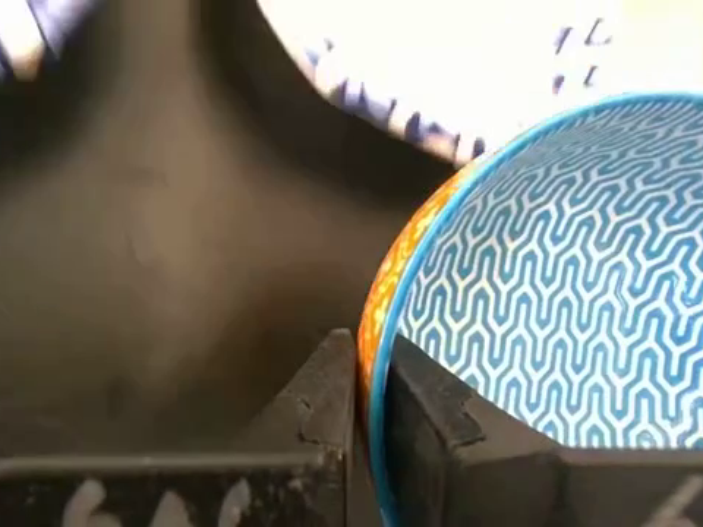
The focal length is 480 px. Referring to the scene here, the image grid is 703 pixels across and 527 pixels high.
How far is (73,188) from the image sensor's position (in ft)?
0.48

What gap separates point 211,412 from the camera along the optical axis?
157 millimetres

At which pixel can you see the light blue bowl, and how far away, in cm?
(582, 278), 13.6 cm

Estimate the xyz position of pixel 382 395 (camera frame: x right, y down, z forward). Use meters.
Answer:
(0.005, 0.023, 0.084)

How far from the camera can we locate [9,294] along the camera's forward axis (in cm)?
13.4

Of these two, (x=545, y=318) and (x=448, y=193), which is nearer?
(x=448, y=193)

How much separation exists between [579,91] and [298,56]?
0.459 feet

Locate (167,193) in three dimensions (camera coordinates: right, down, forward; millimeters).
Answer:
(-64, -24, 160)

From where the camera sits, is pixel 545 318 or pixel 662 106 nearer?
pixel 662 106

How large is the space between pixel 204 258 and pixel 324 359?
0.09 metres

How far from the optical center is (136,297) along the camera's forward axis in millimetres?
151

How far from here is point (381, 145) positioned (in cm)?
20.7

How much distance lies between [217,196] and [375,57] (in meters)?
0.10

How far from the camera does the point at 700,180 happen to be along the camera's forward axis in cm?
12.7

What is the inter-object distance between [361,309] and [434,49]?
0.13 metres

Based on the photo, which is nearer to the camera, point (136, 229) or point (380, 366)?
point (380, 366)

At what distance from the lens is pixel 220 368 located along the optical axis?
0.526 ft

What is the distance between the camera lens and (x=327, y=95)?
155 mm
